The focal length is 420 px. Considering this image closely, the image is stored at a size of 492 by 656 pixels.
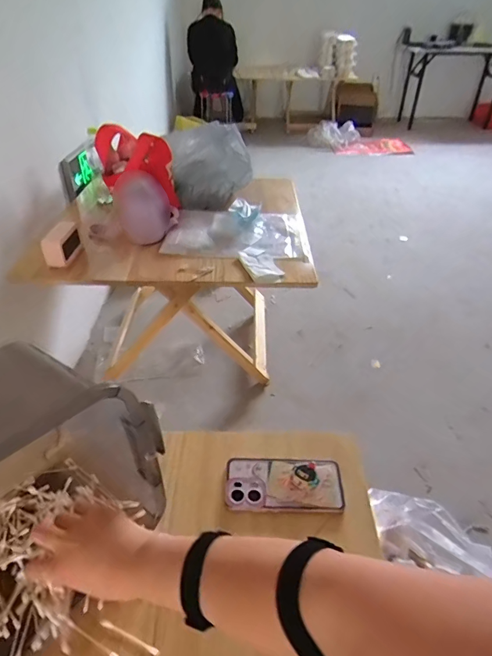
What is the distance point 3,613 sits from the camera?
18.08 inches

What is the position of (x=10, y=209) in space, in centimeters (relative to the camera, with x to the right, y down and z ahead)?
(-62.1, -31.3, 111.7)

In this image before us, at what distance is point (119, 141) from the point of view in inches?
49.03

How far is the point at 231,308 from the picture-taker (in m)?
1.940

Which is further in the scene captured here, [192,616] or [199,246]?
[199,246]

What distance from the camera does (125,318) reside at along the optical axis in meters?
1.756

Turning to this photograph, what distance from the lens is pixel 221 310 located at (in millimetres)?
1963

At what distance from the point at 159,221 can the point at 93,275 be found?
10.91 inches

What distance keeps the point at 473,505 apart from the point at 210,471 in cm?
94.4

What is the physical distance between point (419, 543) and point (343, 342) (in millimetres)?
917

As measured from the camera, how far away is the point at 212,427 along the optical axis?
5.023 feet

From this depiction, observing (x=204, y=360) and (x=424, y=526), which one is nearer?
(x=424, y=526)

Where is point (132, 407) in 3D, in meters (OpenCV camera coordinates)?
(-0.119, 0.083, 0.445)

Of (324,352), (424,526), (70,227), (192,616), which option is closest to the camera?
(192,616)

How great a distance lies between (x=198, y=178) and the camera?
1.421 m

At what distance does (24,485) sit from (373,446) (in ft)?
3.424

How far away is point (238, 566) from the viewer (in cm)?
34.1

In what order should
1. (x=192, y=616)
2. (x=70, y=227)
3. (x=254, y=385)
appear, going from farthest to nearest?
(x=254, y=385)
(x=70, y=227)
(x=192, y=616)

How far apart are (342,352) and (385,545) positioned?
0.974 metres

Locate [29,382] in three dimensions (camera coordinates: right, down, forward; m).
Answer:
(-0.222, 0.056, 0.434)

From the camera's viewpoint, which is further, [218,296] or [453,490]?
[218,296]

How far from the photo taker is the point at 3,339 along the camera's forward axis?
1.020 metres

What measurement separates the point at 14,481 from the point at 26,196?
2.912ft
